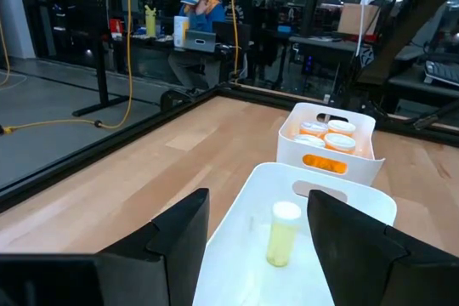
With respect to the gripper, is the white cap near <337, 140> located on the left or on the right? Confirmed: right.
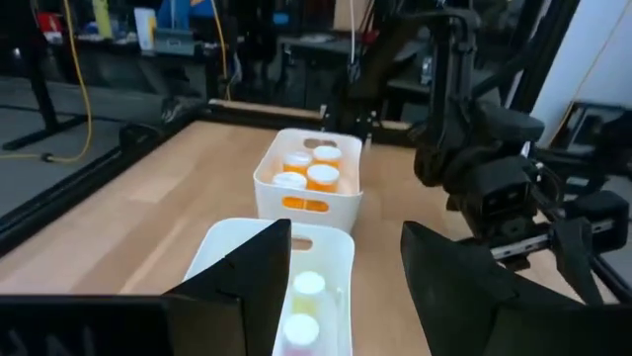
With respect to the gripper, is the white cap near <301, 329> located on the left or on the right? Confirmed: left.
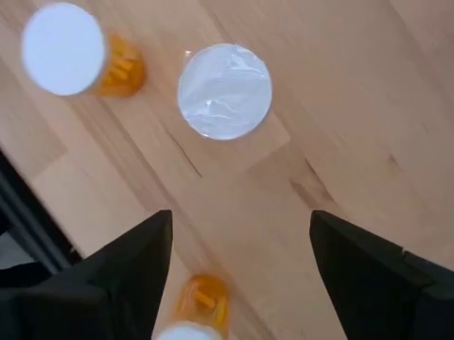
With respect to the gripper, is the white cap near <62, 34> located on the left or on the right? Confirmed: left.
